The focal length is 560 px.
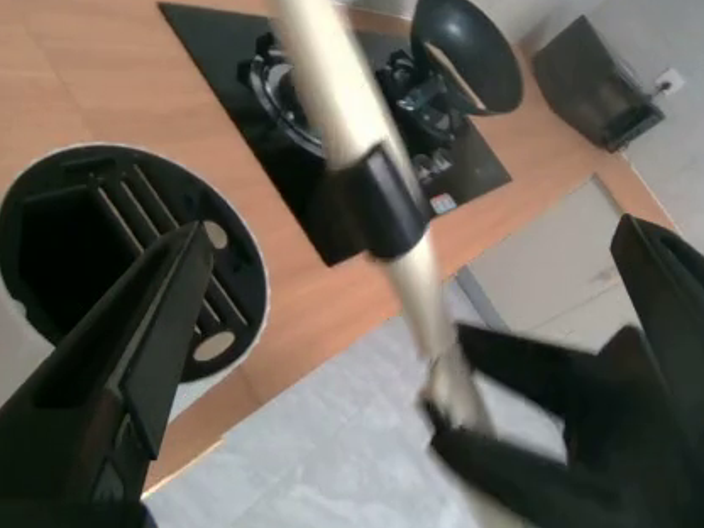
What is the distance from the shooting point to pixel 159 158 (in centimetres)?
32.0

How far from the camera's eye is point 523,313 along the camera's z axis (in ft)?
7.06

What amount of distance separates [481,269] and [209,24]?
161.8 centimetres

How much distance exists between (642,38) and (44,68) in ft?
6.67

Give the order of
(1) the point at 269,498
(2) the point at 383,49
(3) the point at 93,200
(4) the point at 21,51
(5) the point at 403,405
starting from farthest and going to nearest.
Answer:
(5) the point at 403,405 > (1) the point at 269,498 > (2) the point at 383,49 > (4) the point at 21,51 > (3) the point at 93,200

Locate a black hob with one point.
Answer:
(393, 112)

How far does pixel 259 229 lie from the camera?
632mm

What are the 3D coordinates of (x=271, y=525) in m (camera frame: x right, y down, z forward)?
(-0.193, 0.636, 1.340)

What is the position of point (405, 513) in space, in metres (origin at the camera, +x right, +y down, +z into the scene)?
(0.163, 0.749, 1.638)

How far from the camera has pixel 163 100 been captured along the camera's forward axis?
0.64 m

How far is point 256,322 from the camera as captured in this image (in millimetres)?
311

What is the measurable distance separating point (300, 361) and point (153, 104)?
0.34 metres

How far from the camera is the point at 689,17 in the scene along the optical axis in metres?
1.83

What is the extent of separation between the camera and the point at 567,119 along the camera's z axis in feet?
5.96

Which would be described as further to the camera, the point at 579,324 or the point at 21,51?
the point at 579,324

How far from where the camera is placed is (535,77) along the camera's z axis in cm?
180.3

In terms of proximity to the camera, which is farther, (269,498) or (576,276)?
(576,276)

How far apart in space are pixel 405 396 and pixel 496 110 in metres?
1.10
